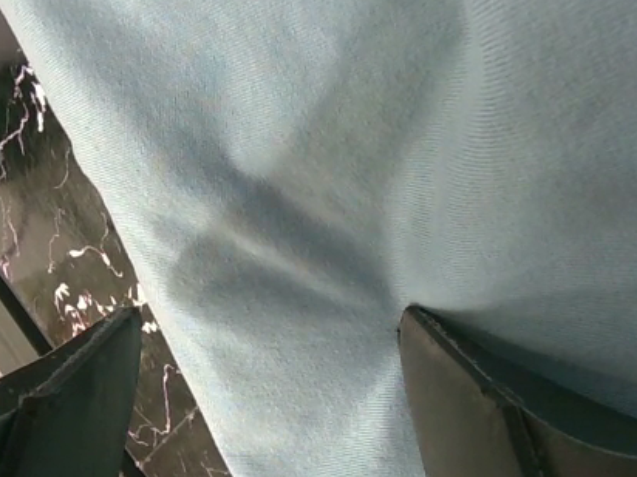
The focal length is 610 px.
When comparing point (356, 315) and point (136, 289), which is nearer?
point (356, 315)

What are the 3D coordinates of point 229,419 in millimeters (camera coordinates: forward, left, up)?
(172, 26, -52)

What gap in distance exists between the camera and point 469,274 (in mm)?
124

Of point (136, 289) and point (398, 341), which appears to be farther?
point (136, 289)

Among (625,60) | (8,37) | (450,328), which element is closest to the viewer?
(625,60)

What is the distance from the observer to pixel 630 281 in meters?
0.106

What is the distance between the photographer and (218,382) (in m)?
0.168

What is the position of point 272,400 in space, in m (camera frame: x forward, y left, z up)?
(0.163, 0.012, -0.044)

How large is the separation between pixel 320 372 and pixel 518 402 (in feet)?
0.243

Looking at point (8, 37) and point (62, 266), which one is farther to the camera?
point (62, 266)

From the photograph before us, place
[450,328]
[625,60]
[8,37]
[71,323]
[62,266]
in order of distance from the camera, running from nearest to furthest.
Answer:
[625,60]
[450,328]
[8,37]
[62,266]
[71,323]

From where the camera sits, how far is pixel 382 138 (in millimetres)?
123

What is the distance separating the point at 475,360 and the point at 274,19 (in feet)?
0.247

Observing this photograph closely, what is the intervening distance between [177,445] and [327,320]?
0.206 m

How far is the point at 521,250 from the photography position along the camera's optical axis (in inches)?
4.50

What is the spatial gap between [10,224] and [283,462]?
26.3 cm

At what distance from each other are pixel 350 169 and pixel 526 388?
0.188ft

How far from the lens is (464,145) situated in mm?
111

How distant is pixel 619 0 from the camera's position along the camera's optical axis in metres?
0.090

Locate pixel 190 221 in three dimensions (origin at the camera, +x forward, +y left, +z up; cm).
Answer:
(15.0, 3.2, 0.4)

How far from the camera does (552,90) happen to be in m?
0.099

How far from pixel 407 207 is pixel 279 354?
0.183 feet

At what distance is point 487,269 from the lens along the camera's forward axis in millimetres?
120
